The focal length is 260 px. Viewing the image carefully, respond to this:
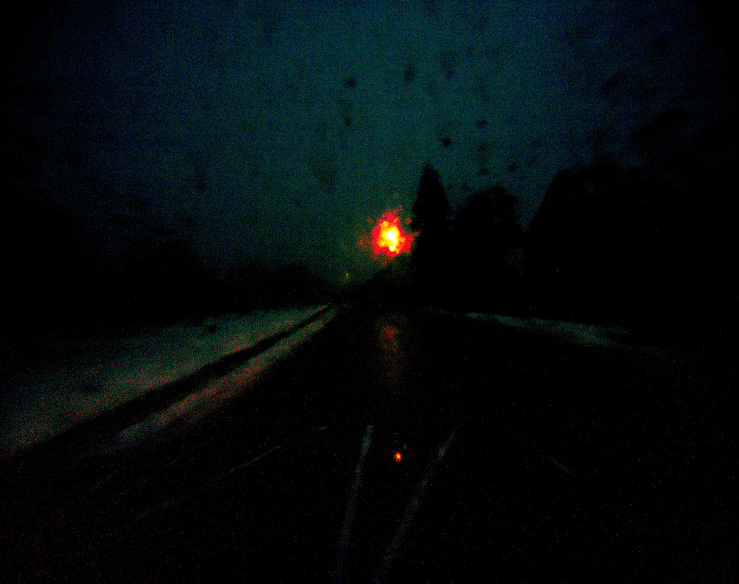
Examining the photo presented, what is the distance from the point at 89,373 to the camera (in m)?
6.65

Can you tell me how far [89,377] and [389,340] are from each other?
7.58 meters

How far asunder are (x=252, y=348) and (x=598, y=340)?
9511 mm

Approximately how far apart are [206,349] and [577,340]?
10.2m

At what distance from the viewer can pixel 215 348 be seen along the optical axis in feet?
24.3

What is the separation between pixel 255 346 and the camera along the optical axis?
796 cm

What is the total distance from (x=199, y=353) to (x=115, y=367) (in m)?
2.30

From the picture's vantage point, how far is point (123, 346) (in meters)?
13.4

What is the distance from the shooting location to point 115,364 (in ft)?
24.3

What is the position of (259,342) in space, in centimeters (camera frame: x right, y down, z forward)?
(-365, 157, 850)

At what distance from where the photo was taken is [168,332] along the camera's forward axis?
64.9ft

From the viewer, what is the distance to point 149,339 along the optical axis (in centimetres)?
1561

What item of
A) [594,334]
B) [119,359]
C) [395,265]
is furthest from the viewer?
[395,265]

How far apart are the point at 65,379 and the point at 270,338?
15.9 feet

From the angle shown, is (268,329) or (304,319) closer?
(268,329)

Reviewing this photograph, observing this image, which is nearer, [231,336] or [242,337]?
[242,337]

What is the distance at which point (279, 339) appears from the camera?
930cm

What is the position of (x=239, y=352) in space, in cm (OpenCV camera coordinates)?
(-357, 157, 707)

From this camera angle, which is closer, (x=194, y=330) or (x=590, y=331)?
(x=590, y=331)

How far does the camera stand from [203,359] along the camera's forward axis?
20.2 feet

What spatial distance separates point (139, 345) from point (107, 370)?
7771 mm

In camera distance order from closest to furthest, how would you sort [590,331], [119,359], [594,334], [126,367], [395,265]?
[126,367], [594,334], [590,331], [119,359], [395,265]

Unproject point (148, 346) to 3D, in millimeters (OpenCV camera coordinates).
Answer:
(-10036, 2342, 11717)
